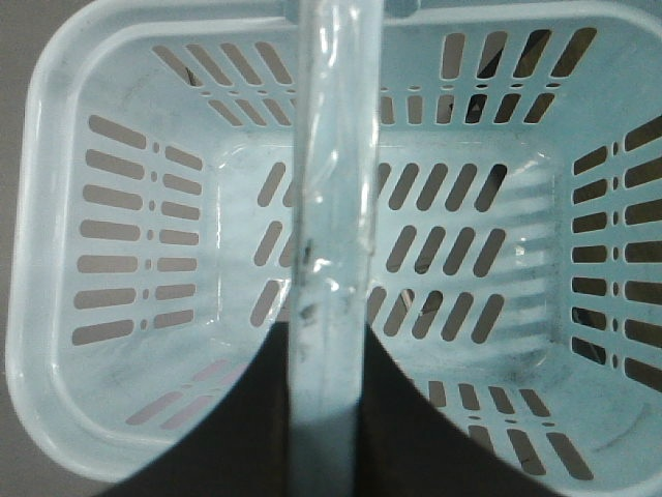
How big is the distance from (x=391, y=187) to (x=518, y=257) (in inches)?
3.54

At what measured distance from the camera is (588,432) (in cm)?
22.2

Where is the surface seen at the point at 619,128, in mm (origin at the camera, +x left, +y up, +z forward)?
(-146, 48, 249)

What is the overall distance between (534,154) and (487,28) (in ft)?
0.44

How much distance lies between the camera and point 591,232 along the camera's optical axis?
28.2 cm

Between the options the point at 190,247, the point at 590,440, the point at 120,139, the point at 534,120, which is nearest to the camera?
the point at 590,440

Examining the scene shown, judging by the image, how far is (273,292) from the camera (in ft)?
1.14

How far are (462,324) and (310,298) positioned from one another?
256mm

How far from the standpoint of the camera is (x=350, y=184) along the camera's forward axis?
8.9 centimetres

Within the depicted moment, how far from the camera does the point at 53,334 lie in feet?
0.77

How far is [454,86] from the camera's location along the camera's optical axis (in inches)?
10.44

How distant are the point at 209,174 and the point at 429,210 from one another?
0.488 ft

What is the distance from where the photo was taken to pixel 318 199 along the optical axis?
88 millimetres

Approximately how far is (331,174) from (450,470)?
4.9 cm

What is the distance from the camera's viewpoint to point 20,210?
0.734 ft

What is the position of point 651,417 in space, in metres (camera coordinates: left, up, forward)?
(-0.138, -0.079, 0.213)

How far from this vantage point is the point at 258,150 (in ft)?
1.16

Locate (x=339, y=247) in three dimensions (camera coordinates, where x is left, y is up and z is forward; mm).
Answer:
(-4, -4, 89)

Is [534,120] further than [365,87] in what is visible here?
Yes

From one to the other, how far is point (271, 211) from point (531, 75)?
0.18 m

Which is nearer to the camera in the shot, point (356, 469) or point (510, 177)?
point (356, 469)

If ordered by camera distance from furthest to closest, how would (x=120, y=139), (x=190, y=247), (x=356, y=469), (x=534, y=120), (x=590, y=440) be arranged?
1. (x=190, y=247)
2. (x=534, y=120)
3. (x=120, y=139)
4. (x=590, y=440)
5. (x=356, y=469)

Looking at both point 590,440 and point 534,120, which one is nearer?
point 590,440
